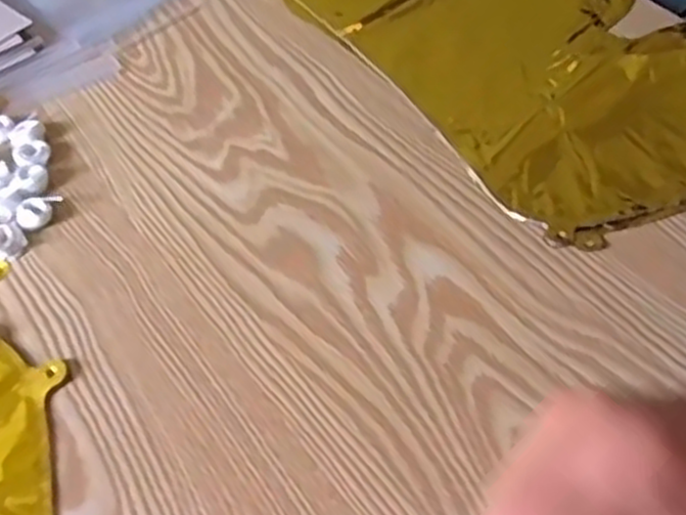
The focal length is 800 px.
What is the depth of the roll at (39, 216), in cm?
49.6
